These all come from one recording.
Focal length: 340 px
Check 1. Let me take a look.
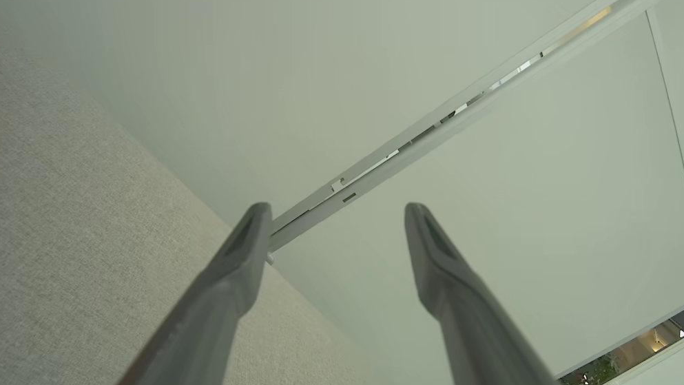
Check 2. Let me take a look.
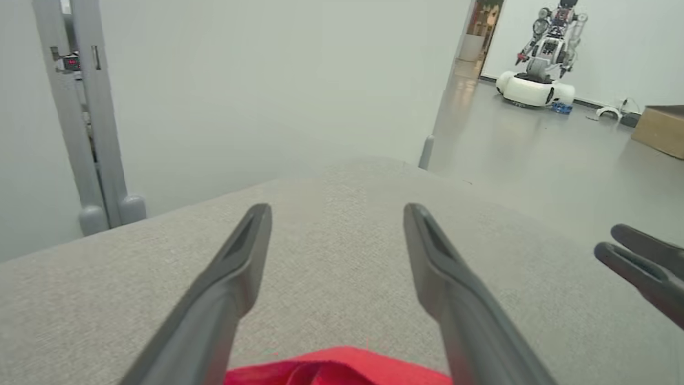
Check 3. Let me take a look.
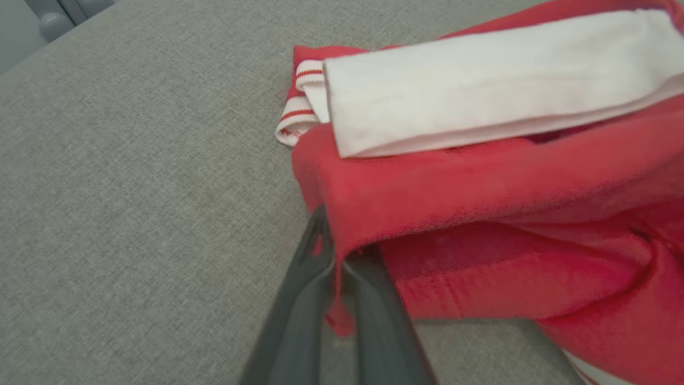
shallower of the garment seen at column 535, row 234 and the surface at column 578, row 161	surface at column 578, row 161
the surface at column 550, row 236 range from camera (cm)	11.7
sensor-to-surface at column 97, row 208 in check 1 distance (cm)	27.7
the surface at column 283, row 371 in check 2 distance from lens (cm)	16.0
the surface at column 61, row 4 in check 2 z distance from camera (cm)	42.1
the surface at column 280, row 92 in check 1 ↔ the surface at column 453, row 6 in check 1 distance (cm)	37.1
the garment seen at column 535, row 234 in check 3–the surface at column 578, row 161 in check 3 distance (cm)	3.1
